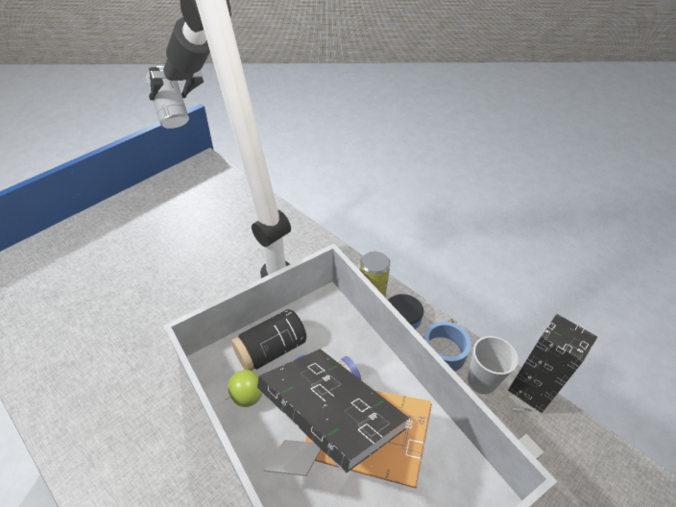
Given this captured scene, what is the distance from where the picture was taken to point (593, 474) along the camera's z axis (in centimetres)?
83.7

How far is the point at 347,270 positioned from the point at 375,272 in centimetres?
6.8

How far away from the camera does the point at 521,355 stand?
2001 mm

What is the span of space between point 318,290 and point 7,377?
0.68 meters

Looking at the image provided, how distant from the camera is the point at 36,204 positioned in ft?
3.86

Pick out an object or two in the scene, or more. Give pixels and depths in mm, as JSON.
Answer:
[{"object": "cup", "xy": [494, 360], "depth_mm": 939}, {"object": "jar", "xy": [269, 340], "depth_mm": 919}, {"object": "can", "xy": [169, 104], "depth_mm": 1015}, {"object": "book", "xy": [333, 407], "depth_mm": 745}]

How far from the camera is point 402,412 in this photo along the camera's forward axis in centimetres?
76.6

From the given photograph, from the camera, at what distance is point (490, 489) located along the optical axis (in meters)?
0.81

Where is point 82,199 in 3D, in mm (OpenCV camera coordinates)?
(-711, -150, 1262)

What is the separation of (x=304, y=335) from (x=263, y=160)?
36.2cm

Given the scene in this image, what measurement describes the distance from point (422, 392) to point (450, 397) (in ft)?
0.27

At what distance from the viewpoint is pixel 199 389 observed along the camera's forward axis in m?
0.80

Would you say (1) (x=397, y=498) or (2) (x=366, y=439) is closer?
(2) (x=366, y=439)

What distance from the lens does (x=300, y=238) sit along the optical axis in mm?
1222

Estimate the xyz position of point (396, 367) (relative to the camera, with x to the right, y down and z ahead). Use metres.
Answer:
(0.120, 0.237, 0.968)

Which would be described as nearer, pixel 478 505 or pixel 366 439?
pixel 366 439

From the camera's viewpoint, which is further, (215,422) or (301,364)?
(301,364)

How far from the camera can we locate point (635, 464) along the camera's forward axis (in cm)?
85.2
